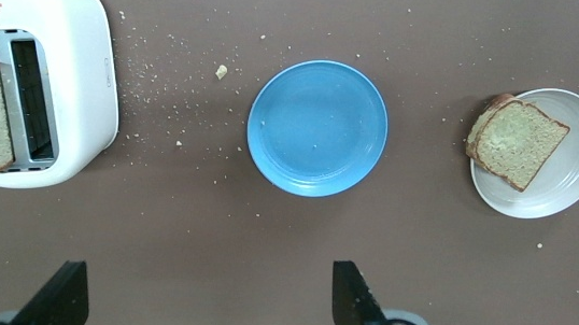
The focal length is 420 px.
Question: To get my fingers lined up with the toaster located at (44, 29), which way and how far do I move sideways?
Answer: Estimate: 18.3 centimetres to the left.

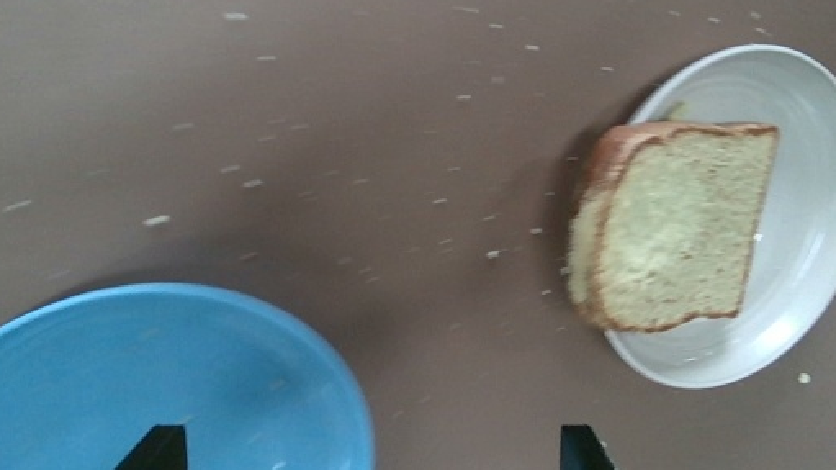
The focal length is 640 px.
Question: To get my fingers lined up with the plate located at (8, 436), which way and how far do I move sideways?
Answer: Estimate: 16.0 centimetres to the left.

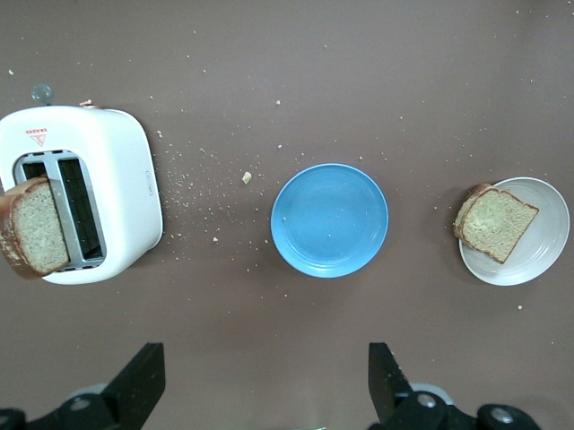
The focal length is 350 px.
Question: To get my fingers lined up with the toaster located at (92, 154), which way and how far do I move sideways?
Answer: Estimate: 22.3 centimetres to the left.

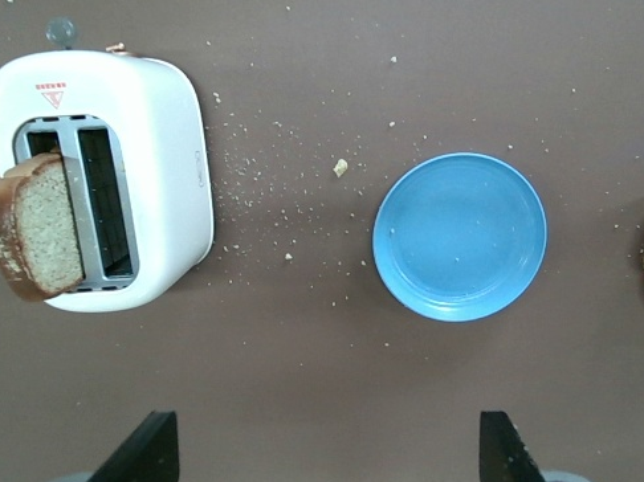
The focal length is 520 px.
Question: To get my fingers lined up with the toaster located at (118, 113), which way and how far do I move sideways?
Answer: Estimate: 18.7 centimetres to the left.

